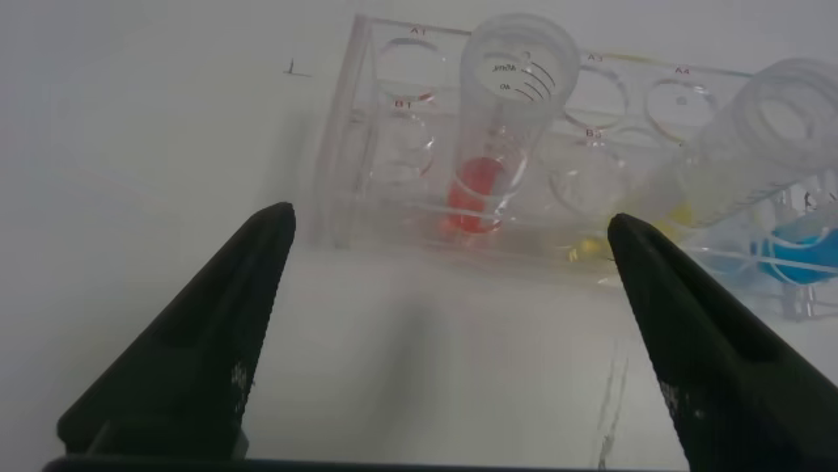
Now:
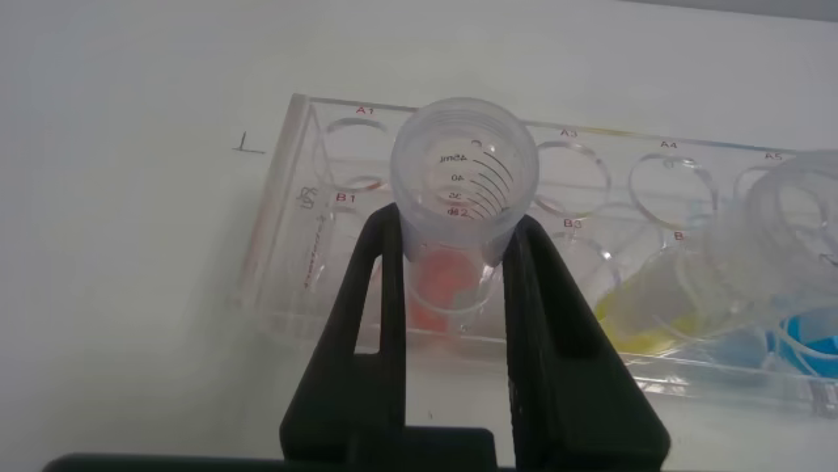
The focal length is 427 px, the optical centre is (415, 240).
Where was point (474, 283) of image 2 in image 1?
[512, 173]
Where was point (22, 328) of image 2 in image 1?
[114, 222]
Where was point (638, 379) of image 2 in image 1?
hidden
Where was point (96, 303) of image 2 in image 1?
[173, 203]
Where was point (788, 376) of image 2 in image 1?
[767, 282]
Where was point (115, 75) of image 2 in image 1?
[170, 0]
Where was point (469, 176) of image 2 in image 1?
[515, 85]
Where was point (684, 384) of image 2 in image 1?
hidden
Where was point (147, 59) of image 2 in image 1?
out of view
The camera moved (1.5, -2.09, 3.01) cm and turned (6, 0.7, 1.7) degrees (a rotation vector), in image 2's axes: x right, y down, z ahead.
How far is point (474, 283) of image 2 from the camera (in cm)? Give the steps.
Same point in image 1: (512, 173)
Lens distortion: small
Without the rotation = (512, 173) rotated by (-6, -0.7, -1.7) degrees = (504, 216)
Shift in y = 216 - 283 = -67 px
Pixels from centre = 216 - 240 = -24 px
Depth = (focal length * move down - pixels from centre * move ahead) / shift = (427 * (-2.09) - (-24) * 3.01) / (-67) = (-892.43 - (-72.24)) / (-67) = -820.19 / (-67) = 12.2 cm
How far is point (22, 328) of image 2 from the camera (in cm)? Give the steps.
Same point in image 1: (114, 222)
Lens distortion: small
Without the rotation = (114, 222) rotated by (-6, -0.7, -1.7) degrees = (106, 276)
Shift in x = 106 - 22 = 84 px
Pixels from centre = 106 - 415 = -309 px
Depth = (focal length * move right - pixels from centre * move ahead) / shift = (427 * 1.5 - (-309) * 3.01) / 84 = (640.5 - (-930.09)) / 84 = 1570.59 / 84 = 18.7 cm
